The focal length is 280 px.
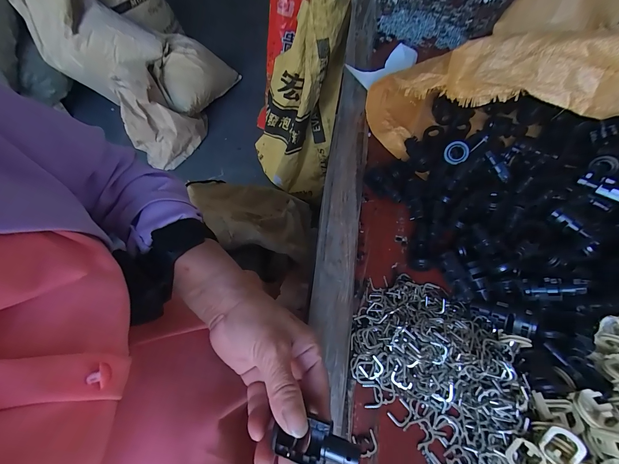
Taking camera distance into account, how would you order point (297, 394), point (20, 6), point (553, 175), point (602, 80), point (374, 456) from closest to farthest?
point (297, 394), point (374, 456), point (602, 80), point (553, 175), point (20, 6)

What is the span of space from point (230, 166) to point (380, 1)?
0.927 meters

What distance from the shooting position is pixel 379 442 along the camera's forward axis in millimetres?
236

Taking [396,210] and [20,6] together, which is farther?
[20,6]

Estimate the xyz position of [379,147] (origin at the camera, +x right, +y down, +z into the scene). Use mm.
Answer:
(101, -122, 407)

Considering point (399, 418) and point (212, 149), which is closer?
point (399, 418)

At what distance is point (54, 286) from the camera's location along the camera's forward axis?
0.151 m

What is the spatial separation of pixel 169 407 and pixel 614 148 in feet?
1.874

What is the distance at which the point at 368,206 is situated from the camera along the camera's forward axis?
13.89 inches

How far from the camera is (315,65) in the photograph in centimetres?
78.6

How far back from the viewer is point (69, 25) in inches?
42.39

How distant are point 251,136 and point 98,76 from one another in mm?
664

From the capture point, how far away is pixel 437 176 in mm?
350

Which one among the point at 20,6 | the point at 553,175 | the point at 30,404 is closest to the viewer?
the point at 30,404

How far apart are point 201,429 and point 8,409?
0.155 meters

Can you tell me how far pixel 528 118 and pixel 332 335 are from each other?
17.31 inches

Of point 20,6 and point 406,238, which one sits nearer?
point 406,238

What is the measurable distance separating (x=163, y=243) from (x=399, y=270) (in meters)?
0.237

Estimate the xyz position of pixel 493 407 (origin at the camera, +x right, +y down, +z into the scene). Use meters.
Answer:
(0.151, 0.145, 0.233)

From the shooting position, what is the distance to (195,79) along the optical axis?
1.319 m

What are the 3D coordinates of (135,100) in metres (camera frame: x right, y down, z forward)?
(-0.686, -0.518, 1.116)

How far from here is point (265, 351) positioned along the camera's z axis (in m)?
0.183

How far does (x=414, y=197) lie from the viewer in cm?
33.7
